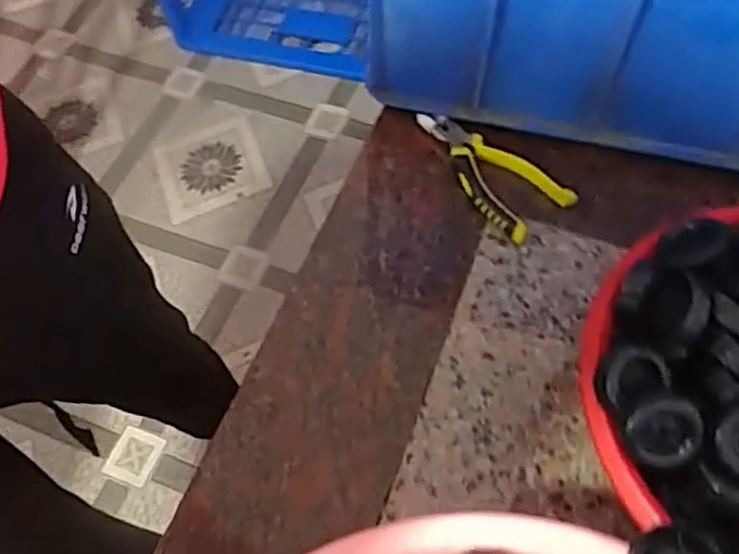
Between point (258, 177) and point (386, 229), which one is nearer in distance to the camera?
point (386, 229)

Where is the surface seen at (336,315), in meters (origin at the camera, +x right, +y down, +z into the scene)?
(-0.028, 0.032, 0.592)

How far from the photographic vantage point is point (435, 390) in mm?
560

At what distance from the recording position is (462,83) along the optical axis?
66.4 cm

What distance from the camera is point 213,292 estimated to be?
136.6cm

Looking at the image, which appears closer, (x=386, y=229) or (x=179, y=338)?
(x=386, y=229)

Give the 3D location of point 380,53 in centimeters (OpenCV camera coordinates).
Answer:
(1.1, -21.1, 67.4)

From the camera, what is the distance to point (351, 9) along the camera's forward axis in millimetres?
1765

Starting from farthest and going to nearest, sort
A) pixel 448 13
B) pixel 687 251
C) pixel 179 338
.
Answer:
pixel 179 338 > pixel 448 13 > pixel 687 251

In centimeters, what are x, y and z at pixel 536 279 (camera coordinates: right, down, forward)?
(14.4, 0.2, 61.6)

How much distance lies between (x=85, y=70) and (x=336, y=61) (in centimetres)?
60.0

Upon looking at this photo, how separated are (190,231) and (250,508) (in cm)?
99.9

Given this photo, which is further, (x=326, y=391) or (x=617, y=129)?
(x=617, y=129)

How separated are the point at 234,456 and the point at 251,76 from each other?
1.295 meters

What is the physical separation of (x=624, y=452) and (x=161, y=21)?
1627mm

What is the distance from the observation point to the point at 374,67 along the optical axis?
689 mm

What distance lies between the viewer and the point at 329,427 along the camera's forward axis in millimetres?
544

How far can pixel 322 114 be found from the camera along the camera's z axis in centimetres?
159.3

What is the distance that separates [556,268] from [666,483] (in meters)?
0.239

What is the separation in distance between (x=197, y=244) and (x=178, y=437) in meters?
0.400

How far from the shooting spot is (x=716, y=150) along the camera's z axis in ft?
2.136

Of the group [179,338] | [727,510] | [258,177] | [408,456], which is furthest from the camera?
[258,177]

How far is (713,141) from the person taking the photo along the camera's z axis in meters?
0.643
